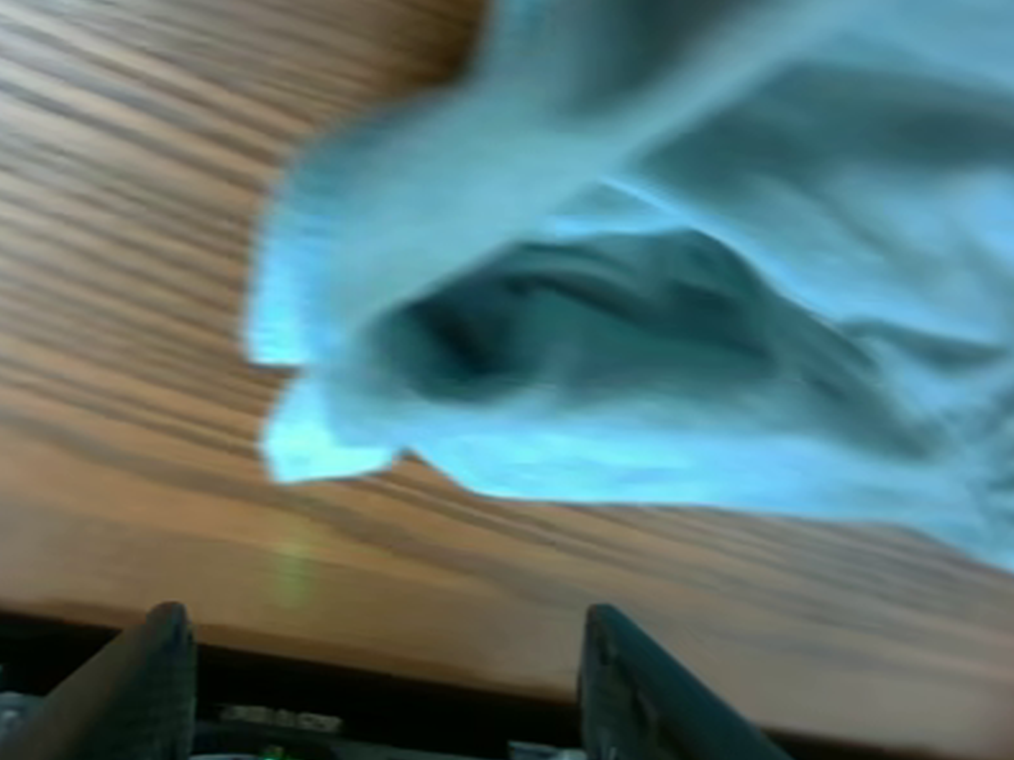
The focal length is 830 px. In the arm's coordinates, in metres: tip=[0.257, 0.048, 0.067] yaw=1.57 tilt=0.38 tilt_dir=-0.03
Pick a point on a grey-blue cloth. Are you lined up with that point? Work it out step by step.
Grey-blue cloth: pixel (764, 259)
Where the gripper would land: (394, 272)
Gap right in the image ≈ 0.065 m
Gap up in the image ≈ -0.004 m
Image right, in the arm's axes = (cos(yaw), sin(yaw)) = (cos(1.57), sin(1.57)) = (0.001, 1.000)
Image up, in the arm's axes = (-sin(yaw), cos(yaw)) = (-1.000, 0.001)
Move = gap right * image right + gap up * image up = 0.065 * (0.001, 1.000) + (-0.004) * (-1.000, 0.001) = (0.004, 0.065) m
Target = tip + move = (0.257, 0.048) + (0.004, 0.065) = (0.261, 0.113) m
Length of the move = sqrt(0.004^2 + 0.065^2) = 0.065 m
Lined up (within 0.02 m)? 0.065 >= 0.02, so no
